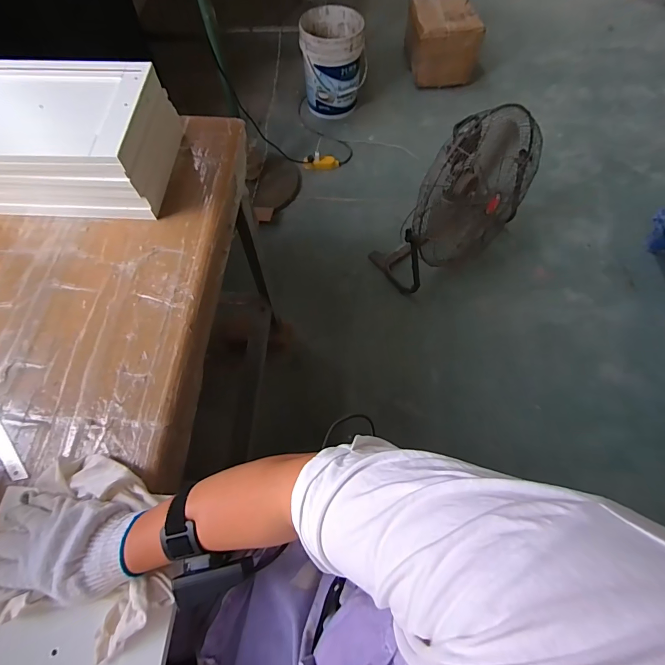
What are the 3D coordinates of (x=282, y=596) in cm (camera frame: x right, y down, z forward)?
(-5.8, 30.5, 42.8)

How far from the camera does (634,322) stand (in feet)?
5.025

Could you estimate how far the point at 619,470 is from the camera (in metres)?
1.191

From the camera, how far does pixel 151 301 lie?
551 mm

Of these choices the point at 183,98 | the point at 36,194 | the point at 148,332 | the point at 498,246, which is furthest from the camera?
the point at 183,98

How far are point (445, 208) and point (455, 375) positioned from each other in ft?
2.077

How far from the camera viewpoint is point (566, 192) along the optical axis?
74.66 inches

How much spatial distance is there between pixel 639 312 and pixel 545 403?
660 millimetres

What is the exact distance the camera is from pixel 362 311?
1.522 m

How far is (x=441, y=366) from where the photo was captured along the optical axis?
142.0 centimetres

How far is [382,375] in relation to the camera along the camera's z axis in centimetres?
143.7

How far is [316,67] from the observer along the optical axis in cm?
183.5

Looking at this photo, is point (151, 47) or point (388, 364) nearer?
point (388, 364)

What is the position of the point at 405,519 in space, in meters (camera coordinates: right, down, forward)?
(0.041, 0.106, 0.209)

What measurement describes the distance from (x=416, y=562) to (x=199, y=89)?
260.1 cm

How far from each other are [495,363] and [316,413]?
0.714 meters

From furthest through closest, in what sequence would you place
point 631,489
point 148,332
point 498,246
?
point 498,246
point 631,489
point 148,332

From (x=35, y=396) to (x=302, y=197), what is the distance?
1.467m

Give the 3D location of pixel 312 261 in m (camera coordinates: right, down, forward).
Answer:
(-0.090, -0.323, 1.684)

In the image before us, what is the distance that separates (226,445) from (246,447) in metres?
0.054

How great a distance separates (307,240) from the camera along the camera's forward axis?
170.0cm

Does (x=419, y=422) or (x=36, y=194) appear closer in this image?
(x=36, y=194)

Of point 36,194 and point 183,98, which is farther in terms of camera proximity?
point 183,98
